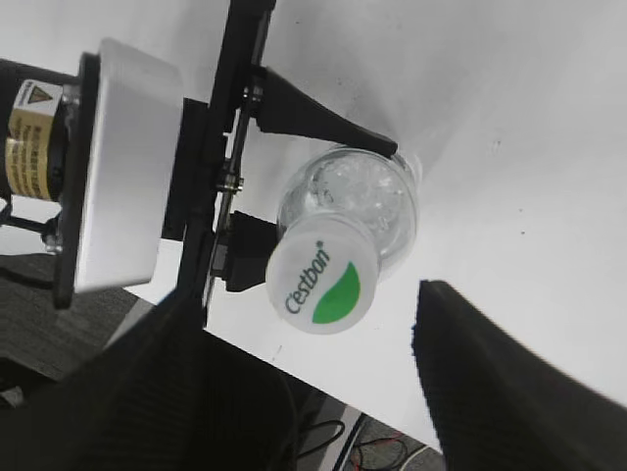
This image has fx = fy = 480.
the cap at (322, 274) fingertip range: 0.017 metres
